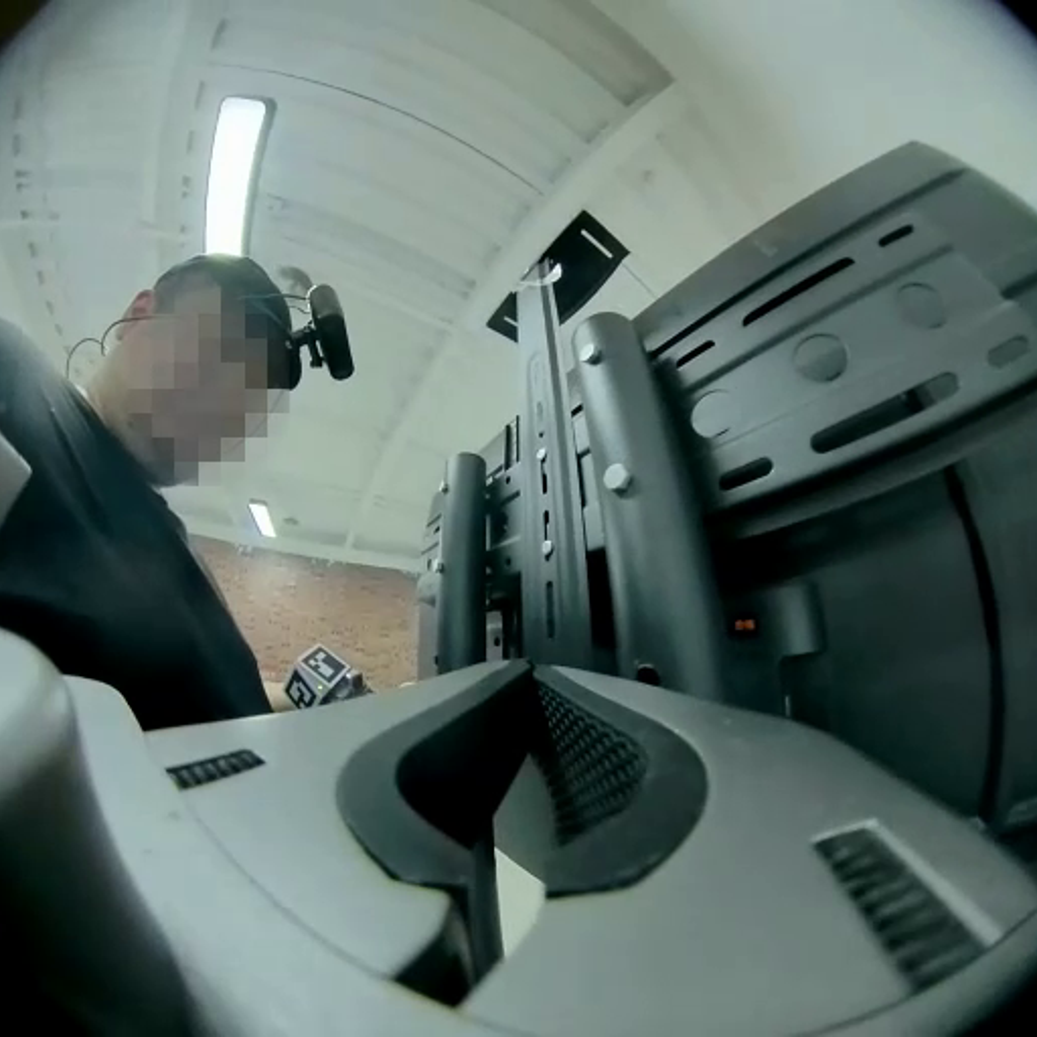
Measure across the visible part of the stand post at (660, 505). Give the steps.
Actual size ≈ 4.6 cm
Edges: (602, 514), (695, 501)
Apparent size = √((695 - 602)² + (514 - 501)²) = 94 px
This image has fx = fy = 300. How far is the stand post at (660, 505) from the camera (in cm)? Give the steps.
Distance from the camera = focal length × actual size / apparent size = 300 × 4.6 / 94 = 14.7 cm
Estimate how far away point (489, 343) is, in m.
1.70
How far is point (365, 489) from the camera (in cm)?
301.2
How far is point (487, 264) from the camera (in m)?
1.26
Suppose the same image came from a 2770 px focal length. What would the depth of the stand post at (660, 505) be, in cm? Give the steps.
Distance from the camera = focal length × actual size / apparent size = 2770 × 4.6 / 94 = 135.6 cm
